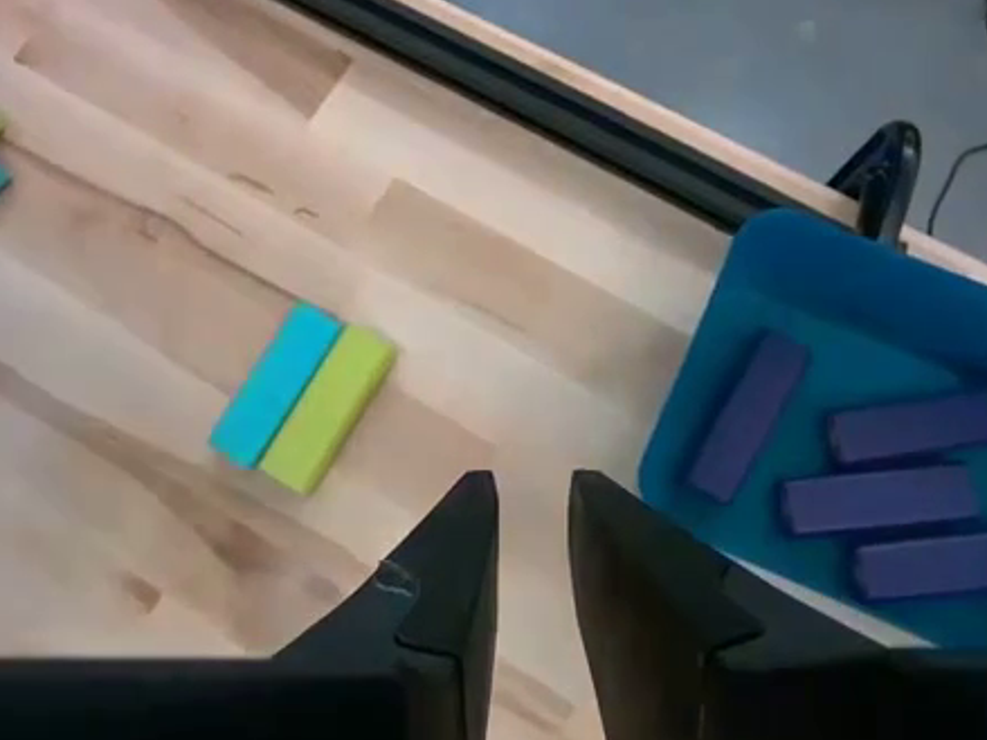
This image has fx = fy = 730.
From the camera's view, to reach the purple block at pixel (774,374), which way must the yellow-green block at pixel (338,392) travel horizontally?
right

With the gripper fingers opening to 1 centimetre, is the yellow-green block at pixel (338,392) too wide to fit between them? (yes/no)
yes

